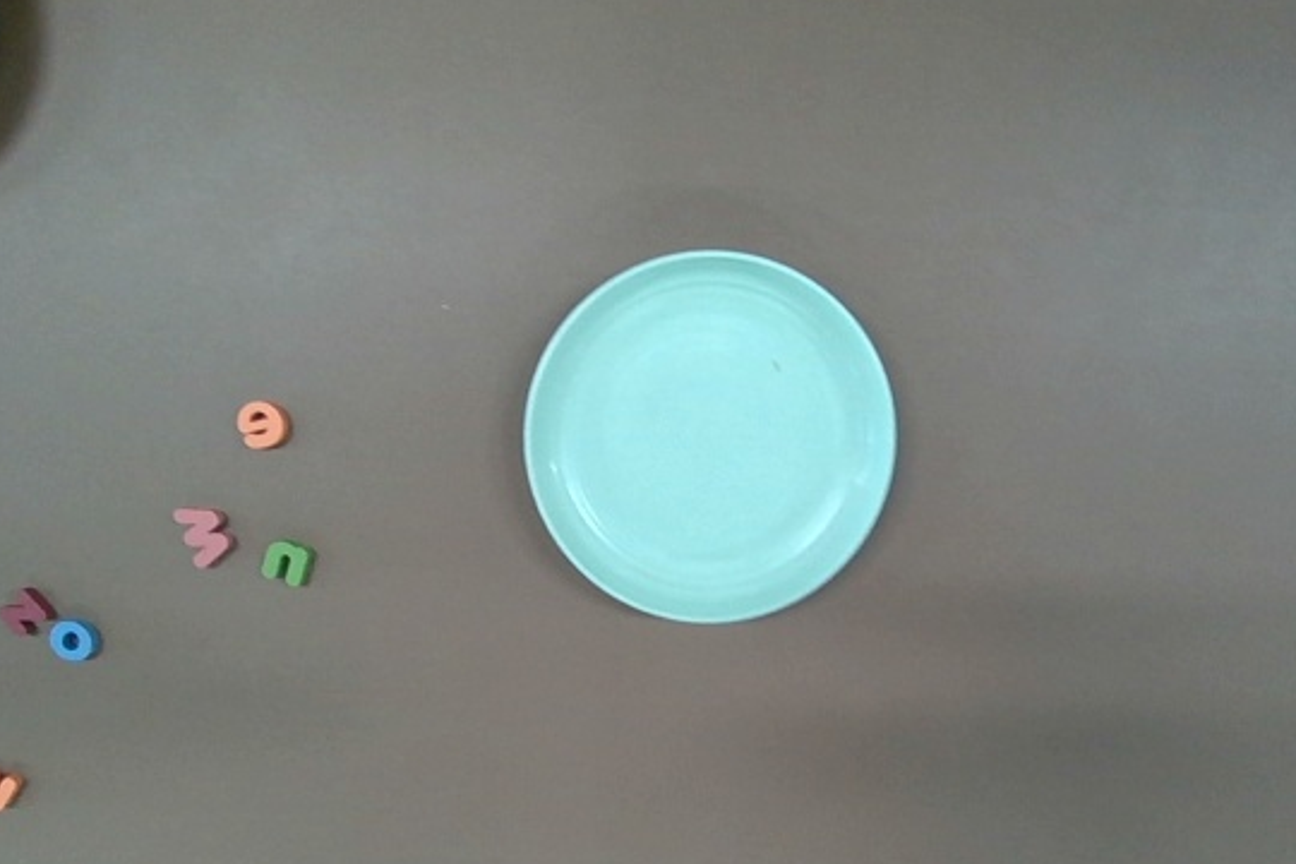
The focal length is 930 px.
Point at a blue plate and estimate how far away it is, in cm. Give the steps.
Pixel: (714, 433)
Endpoints: (524, 438), (894, 438)
Apparent size = 894 - 524 = 370 px
Real size ≈ 19.9 cm
Depth = focal length · real size / apparent size = 930 · 19.9 / 370 = 50.0 cm
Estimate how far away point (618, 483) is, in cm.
52.4
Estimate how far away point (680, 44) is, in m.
0.481
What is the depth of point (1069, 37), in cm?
47.7
